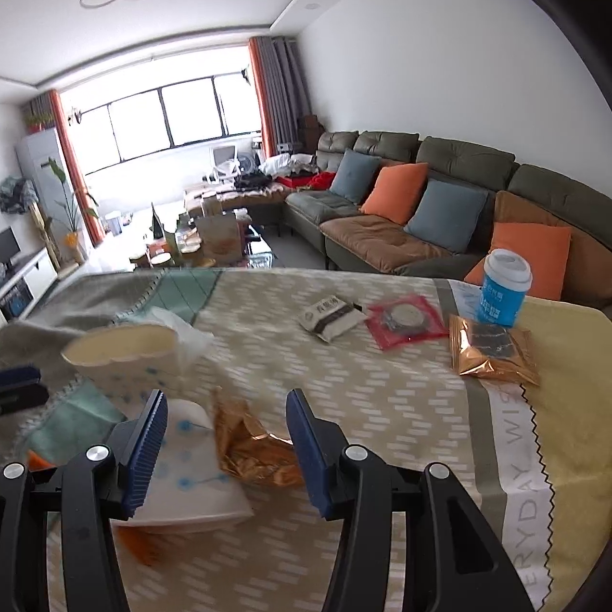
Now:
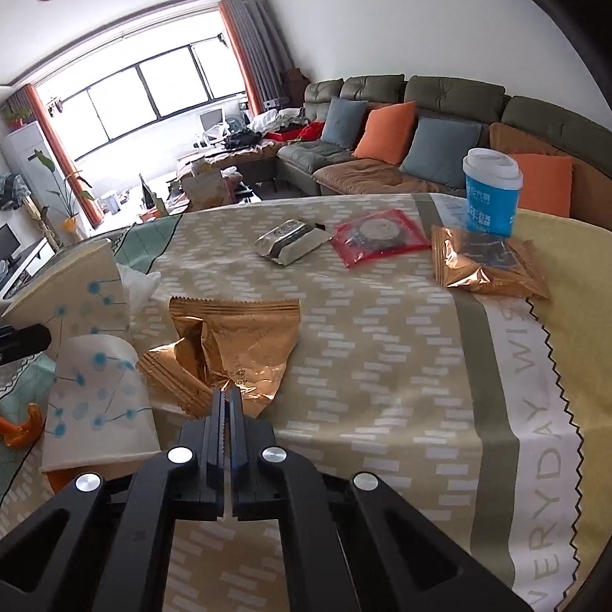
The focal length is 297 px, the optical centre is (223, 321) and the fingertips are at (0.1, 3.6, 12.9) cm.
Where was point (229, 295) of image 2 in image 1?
[280, 365]
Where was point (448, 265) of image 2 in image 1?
[462, 354]
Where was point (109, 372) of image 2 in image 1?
[195, 437]
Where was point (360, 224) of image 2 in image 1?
[391, 309]
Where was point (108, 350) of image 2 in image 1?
[190, 417]
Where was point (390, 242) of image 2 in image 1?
[416, 329]
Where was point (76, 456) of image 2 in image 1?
[164, 515]
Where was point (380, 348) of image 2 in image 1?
[409, 424]
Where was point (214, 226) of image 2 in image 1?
[255, 290]
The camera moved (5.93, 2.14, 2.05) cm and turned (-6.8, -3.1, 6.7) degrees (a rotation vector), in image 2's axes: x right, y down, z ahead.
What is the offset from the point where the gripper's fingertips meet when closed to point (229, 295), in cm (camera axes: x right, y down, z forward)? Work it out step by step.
In image 1: (280, 365)
Lens distortion: small
Corrected for the turn = (280, 365) rotated by (6.8, 3.1, -6.7) degrees = (299, 322)
Shift in x = 299 - 229 = 70 px
Pixels from centre = 299 - 223 = 76 px
Depth = (focal length · move right - pixels from centre · move ahead) / shift = (297 · 5.93 - 76 · 2.05) / 70 = (1761.21 - 155.8) / 70 = 1605.41 / 70 = 22.9 cm
Right of the camera = (x - centre x) · depth / focal length = (229 - 223) · 22.9 / 297 = 0.5 cm
Down from the camera = (y - centre y) · depth / focal length = (295 - 321) · 22.9 / 297 = -2.0 cm
Offset = (right, down, depth) - fingertips = (0.5, -2.0, 22.9) - (0.1, 3.6, 12.9) = (0.4, -5.6, 10.0) cm
Would closing now pinch that exact spot? no
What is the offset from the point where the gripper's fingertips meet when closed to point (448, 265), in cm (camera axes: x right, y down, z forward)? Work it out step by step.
In image 1: (462, 354)
Lens distortion: too large to triangulate
Depth ≈ 16.3 cm
Right of the camera ≈ 16.0 cm
Down from the camera ≈ -4.0 cm
Offset = (right, down, depth) - fingertips = (16.0, -4.0, 16.3) - (0.1, 3.6, 12.9) = (15.9, -7.6, 3.4) cm
Would closing now pinch that exact spot? no
